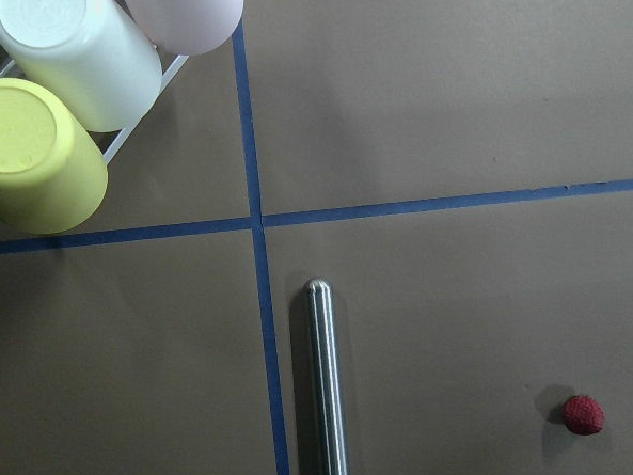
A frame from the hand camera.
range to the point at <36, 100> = 24.1 cm
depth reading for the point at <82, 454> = 37.1 cm
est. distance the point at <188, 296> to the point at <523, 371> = 27.9 cm
